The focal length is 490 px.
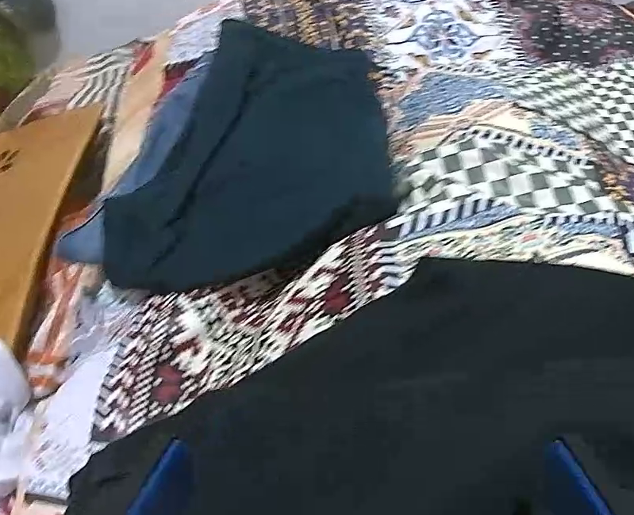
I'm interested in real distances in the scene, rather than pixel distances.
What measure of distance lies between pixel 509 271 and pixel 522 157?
0.569 ft

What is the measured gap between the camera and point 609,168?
0.382m

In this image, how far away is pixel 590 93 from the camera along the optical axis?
20.49 inches

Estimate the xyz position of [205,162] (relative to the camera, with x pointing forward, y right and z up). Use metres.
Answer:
(0.431, -0.101, 0.087)

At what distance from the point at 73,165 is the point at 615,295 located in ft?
2.015

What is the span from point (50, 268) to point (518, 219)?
48.5 cm

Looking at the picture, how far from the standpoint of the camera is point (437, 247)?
275mm

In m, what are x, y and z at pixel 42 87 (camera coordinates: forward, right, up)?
(0.863, -0.578, 0.367)

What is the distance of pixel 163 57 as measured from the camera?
65.0 centimetres

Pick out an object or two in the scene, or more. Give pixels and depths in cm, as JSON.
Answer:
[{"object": "patchwork bedspread", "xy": [525, 117], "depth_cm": 39.1}]

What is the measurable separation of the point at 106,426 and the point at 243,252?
166 mm

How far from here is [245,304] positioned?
387 mm

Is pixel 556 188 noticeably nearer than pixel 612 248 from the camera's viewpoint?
No

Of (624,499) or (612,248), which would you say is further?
(612,248)

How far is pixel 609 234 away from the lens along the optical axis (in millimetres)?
283

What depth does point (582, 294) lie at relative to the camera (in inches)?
8.20

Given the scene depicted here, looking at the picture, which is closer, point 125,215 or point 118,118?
point 125,215

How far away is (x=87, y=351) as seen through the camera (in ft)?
1.334
